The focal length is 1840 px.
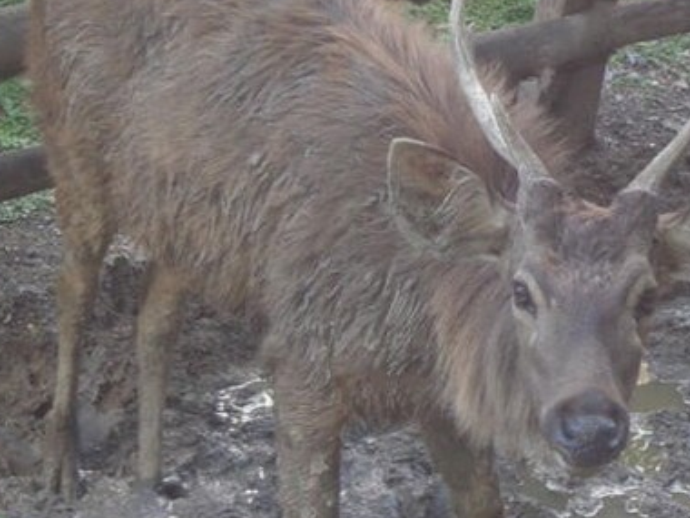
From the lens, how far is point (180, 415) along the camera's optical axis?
609cm

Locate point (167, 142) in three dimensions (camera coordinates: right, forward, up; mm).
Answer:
(-493, 5154, 324)

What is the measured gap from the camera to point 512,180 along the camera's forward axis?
15.2 ft

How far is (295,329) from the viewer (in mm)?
4822

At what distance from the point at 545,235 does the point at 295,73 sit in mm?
1036

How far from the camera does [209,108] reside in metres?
5.08

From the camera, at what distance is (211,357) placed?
6423 mm

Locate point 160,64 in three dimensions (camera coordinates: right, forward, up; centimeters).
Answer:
(-52, 522, 55)

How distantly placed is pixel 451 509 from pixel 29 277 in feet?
6.11

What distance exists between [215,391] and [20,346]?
0.67 m

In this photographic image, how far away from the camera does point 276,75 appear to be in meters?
4.99

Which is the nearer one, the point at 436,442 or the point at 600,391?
the point at 600,391

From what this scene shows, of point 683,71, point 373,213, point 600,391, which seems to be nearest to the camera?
point 600,391

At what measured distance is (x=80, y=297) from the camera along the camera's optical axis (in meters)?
5.76

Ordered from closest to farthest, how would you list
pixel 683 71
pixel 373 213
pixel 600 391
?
pixel 600 391 < pixel 373 213 < pixel 683 71

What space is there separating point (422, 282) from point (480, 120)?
51 centimetres

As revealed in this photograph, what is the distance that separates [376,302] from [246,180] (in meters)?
0.54

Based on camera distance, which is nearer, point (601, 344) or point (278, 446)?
point (601, 344)

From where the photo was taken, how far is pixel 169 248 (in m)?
5.35

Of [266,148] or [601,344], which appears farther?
[266,148]

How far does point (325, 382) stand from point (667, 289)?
918mm

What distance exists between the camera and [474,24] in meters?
8.26

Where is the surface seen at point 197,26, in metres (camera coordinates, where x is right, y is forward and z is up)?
(-0.41, 5.15, 0.65)
